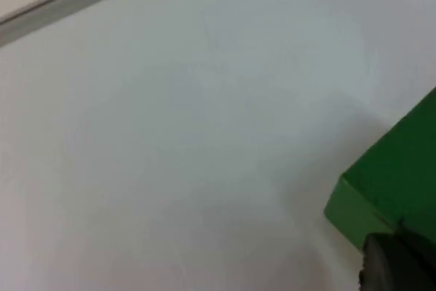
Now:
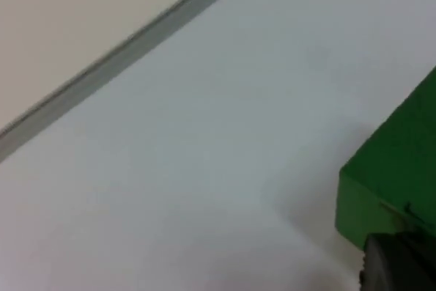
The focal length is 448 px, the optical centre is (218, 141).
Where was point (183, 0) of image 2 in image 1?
out of view
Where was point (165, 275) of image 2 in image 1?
[253, 130]
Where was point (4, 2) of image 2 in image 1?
out of view
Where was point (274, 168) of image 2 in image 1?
[372, 60]
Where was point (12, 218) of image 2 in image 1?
[115, 50]
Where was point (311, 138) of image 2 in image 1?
[415, 41]
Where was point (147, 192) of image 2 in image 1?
[246, 56]
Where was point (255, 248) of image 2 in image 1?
[340, 126]
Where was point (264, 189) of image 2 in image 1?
[359, 77]
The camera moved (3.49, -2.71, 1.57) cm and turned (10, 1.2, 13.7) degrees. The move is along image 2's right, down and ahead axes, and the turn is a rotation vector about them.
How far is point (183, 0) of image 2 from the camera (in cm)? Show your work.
In image 1: out of view, so can't triangulate
Estimated depth: about 26.0 cm
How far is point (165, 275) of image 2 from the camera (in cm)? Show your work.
In image 1: (253, 130)
Lens distortion: small
Without the rotation = (253, 130) rotated by (-10, -1.2, -13.7) degrees = (250, 201)
Parallax in x = 250 - 165 = 85 px
Pixels from centre = 250 - 218 = 32 px
Depth = (focal length * move right - pixels from centre * move ahead) / parallax = (448 * 3.49 - 32 * 1.57) / 85 = (1563.52 - 50.24) / 85 = 1513.28 / 85 = 17.8 cm
